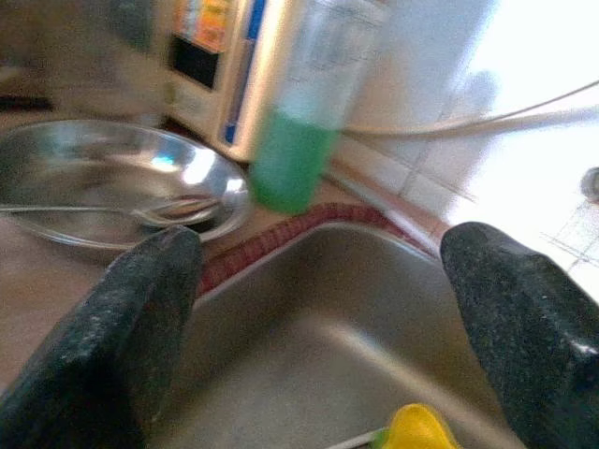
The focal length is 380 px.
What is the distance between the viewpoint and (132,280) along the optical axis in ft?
0.22

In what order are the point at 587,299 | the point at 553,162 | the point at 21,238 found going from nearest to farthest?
the point at 587,299, the point at 21,238, the point at 553,162

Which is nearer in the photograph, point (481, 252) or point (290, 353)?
point (481, 252)

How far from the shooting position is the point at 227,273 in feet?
0.82

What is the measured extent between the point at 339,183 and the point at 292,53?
0.17 metres

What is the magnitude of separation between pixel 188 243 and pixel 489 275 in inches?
2.61

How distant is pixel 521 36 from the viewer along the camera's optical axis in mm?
347

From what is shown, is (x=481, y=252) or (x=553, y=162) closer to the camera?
(x=481, y=252)

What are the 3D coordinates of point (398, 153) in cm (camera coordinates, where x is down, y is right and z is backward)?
(-7.6, 11.3, -43.6)

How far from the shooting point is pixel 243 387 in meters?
0.33

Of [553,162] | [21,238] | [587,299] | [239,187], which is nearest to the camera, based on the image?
[587,299]

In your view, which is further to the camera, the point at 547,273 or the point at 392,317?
the point at 392,317

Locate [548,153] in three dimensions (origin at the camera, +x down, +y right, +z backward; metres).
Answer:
(-0.063, 0.238, -0.360)

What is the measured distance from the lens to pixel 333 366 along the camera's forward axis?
38.4 centimetres

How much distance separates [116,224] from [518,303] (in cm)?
23.9

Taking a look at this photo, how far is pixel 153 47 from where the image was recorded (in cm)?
31.6

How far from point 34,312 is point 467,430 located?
0.37m

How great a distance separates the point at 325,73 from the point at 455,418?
0.34 meters

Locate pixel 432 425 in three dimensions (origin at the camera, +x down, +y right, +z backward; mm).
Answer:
(178, 114, -325)

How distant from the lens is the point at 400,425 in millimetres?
324

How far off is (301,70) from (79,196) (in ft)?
0.58

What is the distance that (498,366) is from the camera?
72 mm

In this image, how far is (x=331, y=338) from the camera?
40.2cm
